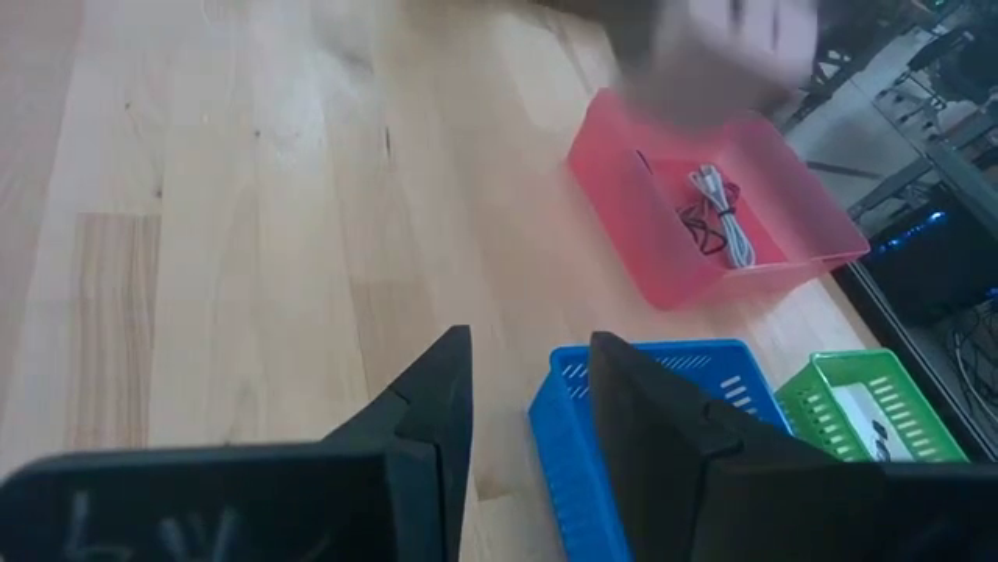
Prompt: In the tool frame, what's the up/down move from the current aim to the blue bin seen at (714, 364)? Answer in centimetres.
Response: 11.0 centimetres down relative to the gripper axis.

Prompt: Does the blue bin lie left or right of the jaws?
Response: The answer is right.

Prompt: Tell me the along-axis distance from the gripper's tips to the blue bin. Answer in centimetres.
Response: 18.9 centimetres from the fingertips.

